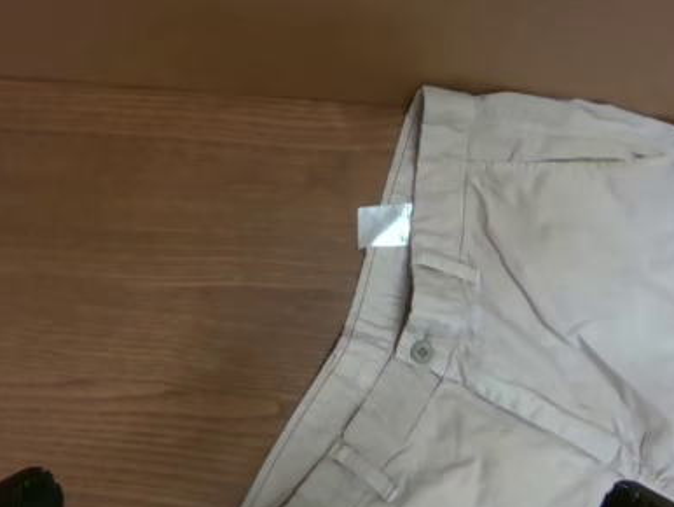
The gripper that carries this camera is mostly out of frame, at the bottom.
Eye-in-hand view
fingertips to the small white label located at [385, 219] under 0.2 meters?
No.
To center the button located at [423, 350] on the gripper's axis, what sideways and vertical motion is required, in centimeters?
Right by 6.8 centimeters and down by 15.4 centimeters.
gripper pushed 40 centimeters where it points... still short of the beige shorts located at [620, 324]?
No.
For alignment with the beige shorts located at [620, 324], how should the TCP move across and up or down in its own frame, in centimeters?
Right by 22.1 centimeters and down by 13.6 centimeters.
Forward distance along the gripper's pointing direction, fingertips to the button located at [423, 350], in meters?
0.304 meters.
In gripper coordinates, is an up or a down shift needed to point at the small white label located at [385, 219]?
Down.
